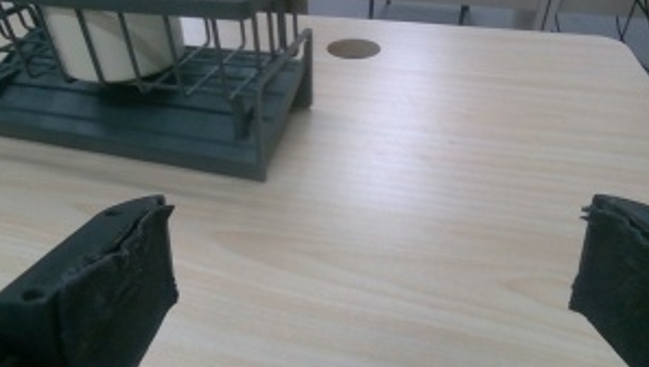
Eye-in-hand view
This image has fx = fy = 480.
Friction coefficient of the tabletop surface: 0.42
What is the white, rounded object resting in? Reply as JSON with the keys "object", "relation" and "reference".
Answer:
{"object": "white rounded object", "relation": "in", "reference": "dark wire rack"}
What depth would a depth sensor at the camera report for point (164, 77)? In millimeters, please.
Answer:
309
Please tell me the depth of point (116, 285) as seen from the camera. In millimeters, please.
Answer:
74
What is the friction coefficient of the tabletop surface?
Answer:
The tabletop surface has a friction coefficient of 0.42.
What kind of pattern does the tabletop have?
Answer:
The tabletop has a pale wood-grain pattern.
I'd like to know which is nearer the camera: the disc located at (355, 49) or the basket located at (130, 108).
Answer:
basket
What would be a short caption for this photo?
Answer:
Gripper facing a dish rack
How much more distant than point (248, 287) is point (138, 46)? In millimeters, please.
Answer:
55
